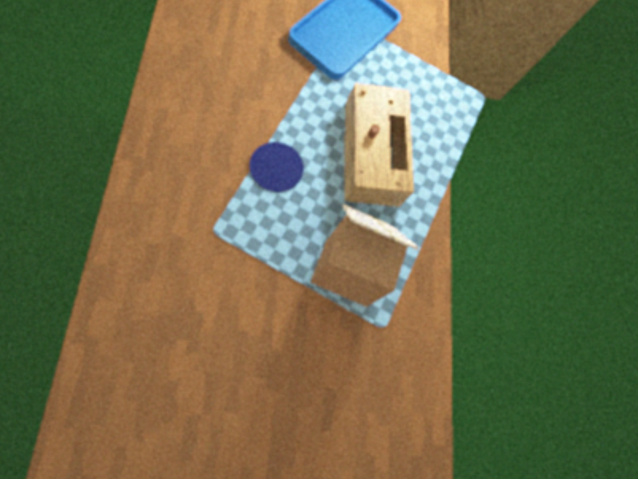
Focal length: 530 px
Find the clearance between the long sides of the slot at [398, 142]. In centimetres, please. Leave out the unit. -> 3.0
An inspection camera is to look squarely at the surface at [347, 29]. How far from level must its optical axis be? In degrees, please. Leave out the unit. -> 90
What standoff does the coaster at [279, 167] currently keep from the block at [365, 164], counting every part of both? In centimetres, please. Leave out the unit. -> 7.3
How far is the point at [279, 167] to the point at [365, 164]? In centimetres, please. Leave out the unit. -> 14.7
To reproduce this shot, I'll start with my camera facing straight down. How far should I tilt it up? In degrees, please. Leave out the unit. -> 21
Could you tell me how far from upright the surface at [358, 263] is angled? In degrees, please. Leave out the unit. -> 89
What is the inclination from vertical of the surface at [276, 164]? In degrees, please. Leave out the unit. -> 90
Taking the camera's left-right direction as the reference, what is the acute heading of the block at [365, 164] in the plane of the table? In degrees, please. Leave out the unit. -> 89
